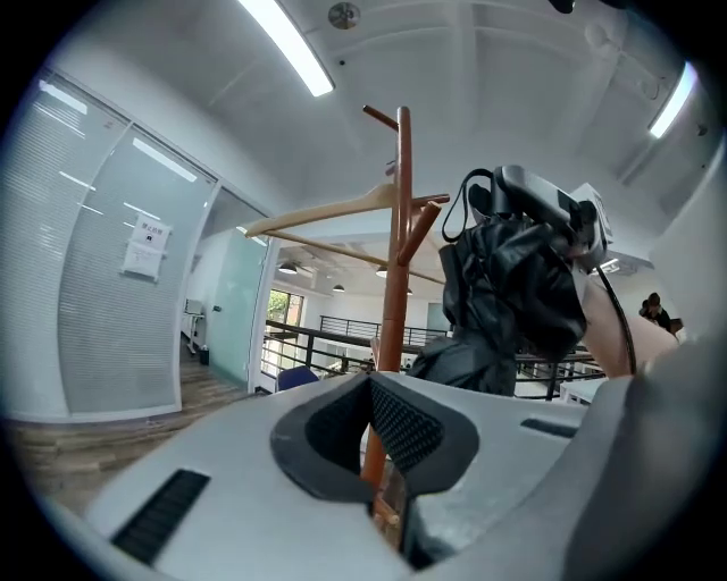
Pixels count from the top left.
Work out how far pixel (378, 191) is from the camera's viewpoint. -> 11.0 inches
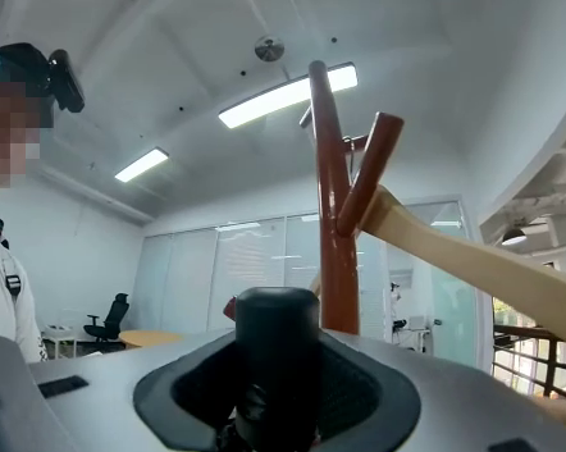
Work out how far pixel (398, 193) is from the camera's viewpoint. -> 79.9 inches
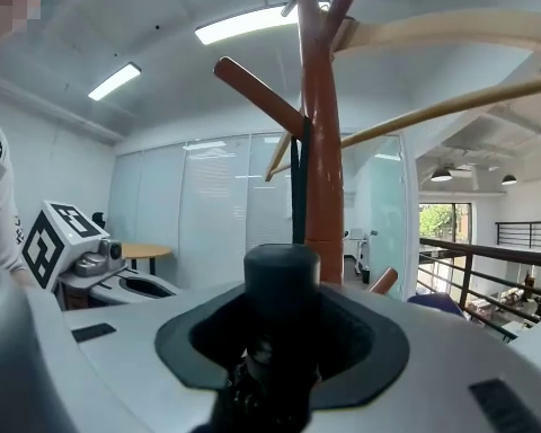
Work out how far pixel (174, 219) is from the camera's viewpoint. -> 100.2 inches
